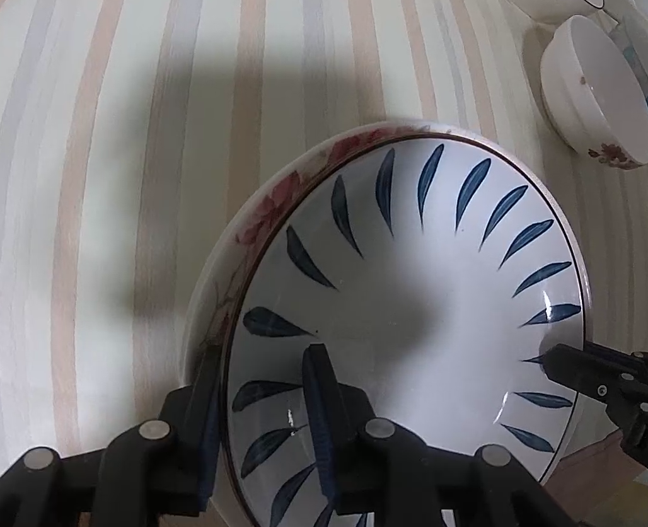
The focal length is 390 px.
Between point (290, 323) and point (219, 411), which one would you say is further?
point (290, 323)

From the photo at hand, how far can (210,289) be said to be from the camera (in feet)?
0.381

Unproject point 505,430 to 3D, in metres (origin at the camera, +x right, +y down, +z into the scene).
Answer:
(0.095, 0.083, 0.169)

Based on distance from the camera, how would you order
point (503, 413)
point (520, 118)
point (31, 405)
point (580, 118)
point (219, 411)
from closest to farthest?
point (219, 411) < point (31, 405) < point (503, 413) < point (580, 118) < point (520, 118)

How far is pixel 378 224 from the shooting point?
148mm

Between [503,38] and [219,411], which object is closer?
[219,411]

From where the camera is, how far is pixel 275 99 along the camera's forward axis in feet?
0.574

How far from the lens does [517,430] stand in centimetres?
16.8

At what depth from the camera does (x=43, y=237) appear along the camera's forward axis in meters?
0.137

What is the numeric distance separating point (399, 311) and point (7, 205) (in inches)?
7.15

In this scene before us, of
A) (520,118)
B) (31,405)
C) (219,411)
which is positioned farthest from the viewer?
(520,118)

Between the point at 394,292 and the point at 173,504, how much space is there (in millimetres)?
116

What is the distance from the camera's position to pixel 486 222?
0.165 meters

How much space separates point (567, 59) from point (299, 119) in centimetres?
18.0

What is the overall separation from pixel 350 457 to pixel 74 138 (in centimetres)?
16.9

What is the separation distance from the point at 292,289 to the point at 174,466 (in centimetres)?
7.6

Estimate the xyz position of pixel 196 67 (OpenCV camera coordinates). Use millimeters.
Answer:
(-59, -96, 164)

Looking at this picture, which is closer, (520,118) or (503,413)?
(503,413)

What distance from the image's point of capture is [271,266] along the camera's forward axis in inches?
4.93

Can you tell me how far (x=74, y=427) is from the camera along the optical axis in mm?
135

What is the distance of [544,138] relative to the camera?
23.4 centimetres

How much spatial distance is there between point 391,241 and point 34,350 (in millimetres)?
160

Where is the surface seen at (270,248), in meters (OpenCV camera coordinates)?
(-0.017, -0.005, 0.123)
